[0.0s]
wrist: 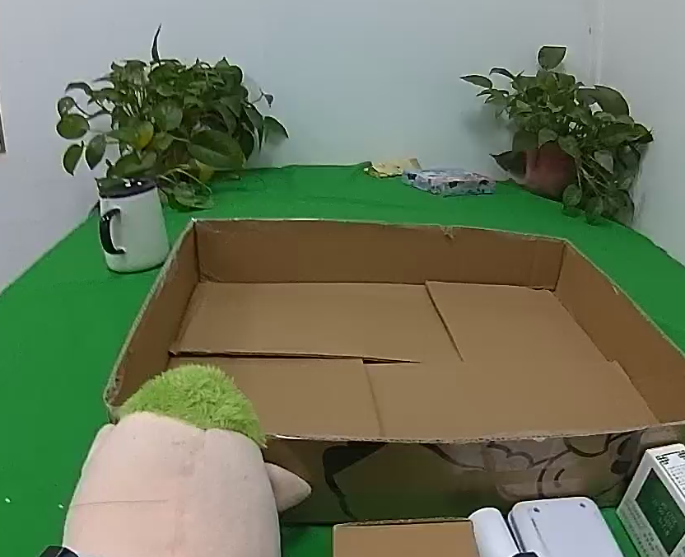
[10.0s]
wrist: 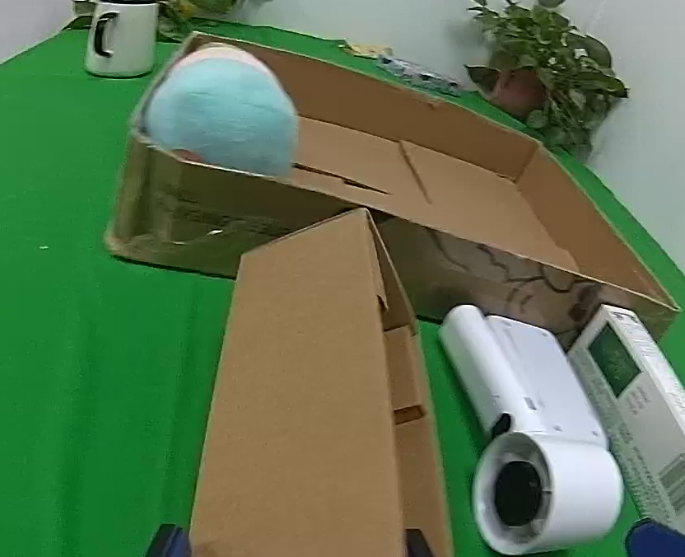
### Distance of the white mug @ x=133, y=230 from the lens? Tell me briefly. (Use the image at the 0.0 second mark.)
Roughly 60.2 centimetres.

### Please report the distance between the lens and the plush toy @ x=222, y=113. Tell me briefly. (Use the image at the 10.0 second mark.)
It's roughly 27.0 centimetres from the lens.

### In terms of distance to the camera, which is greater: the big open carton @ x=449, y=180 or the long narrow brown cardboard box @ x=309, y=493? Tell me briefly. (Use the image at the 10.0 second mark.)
The big open carton, by depth.

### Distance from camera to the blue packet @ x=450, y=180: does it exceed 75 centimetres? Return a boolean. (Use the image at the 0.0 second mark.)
True

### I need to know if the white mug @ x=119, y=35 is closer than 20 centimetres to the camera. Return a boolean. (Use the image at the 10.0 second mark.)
False

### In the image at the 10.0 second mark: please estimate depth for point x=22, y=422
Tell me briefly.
Roughly 18.1 centimetres from the viewpoint.

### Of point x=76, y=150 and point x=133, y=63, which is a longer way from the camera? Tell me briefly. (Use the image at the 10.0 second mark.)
Farther: point x=133, y=63

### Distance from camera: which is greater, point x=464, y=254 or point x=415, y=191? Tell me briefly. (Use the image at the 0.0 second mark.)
Point x=415, y=191, it's more distant.

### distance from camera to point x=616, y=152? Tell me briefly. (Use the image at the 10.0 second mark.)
Estimated at 108.0 centimetres.

